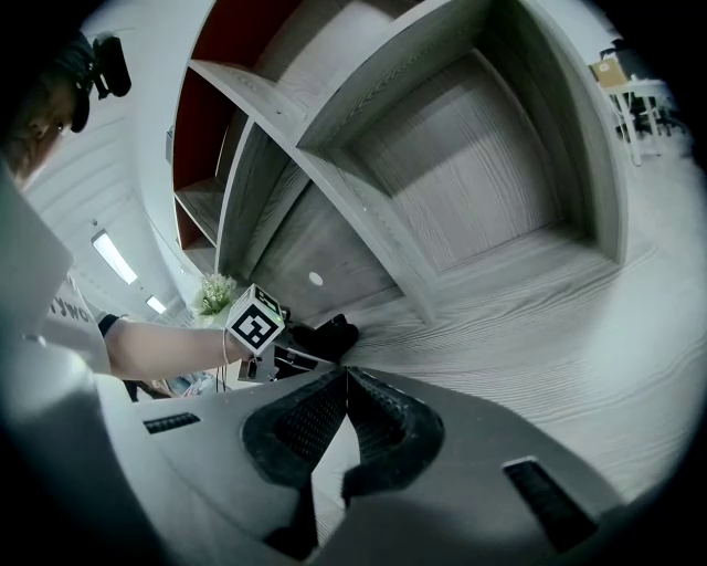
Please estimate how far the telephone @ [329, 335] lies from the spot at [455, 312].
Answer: Approximately 20.3cm
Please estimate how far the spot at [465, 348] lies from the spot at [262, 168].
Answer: Approximately 36.7cm
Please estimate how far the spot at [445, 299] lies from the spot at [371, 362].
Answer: Approximately 14.6cm
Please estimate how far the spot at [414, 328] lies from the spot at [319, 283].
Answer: Approximately 32.2cm
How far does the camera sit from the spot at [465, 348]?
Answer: Approximately 15.0cm
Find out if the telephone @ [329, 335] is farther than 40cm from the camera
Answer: No
